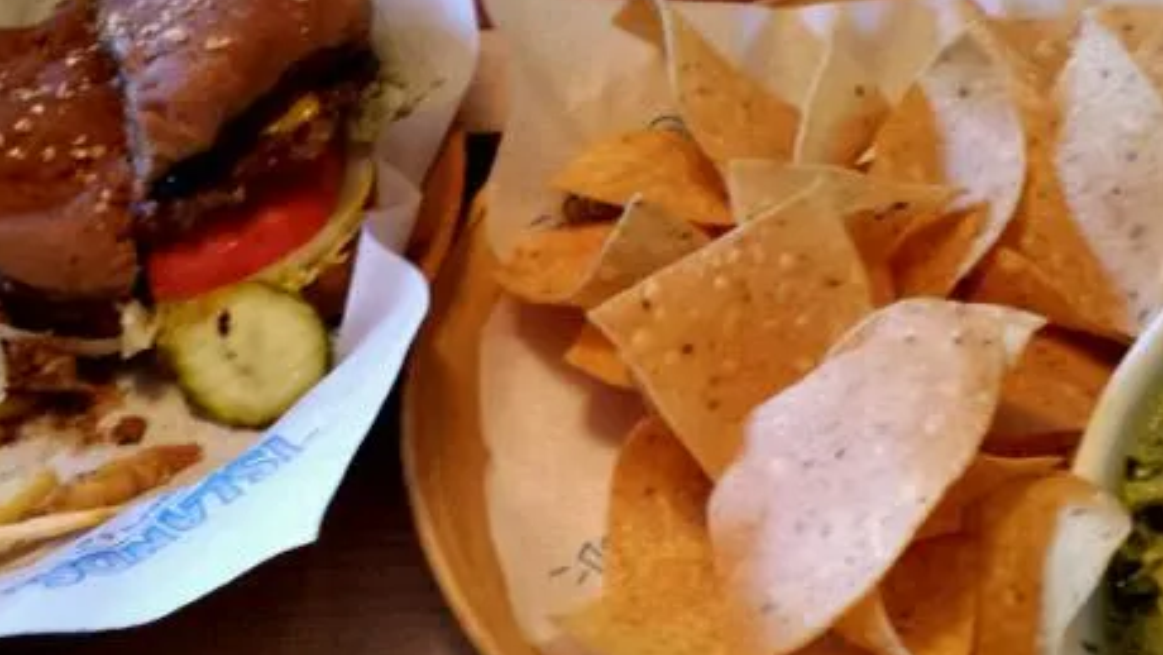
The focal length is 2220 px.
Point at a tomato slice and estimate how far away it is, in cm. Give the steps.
Pixel: (246, 236)
Opposite edges: (150, 289), (340, 180)
Span in the image = √((340 − 150)² + (289 − 180)²) = 219 px
Real span ≈ 6.2 cm
Distance from the camera = focal length × real span ÷ span in the image = 2220 × 6.2 ÷ 219 = 62.8 cm
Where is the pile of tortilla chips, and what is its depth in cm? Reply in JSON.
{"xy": [893, 370], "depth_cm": 50.5}
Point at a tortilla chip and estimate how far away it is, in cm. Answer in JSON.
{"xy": [691, 625], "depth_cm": 50.6}
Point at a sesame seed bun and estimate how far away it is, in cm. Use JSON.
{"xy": [13, 155], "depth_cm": 60.8}
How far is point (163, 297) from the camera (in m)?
0.624
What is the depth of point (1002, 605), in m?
0.492
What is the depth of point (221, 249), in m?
0.627
